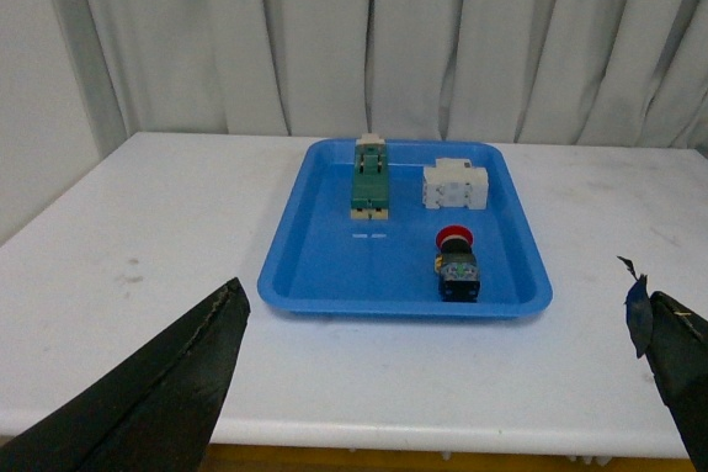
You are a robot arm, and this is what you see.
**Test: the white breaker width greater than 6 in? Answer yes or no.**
No

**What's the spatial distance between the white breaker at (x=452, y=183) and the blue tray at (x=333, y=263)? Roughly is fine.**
7 in

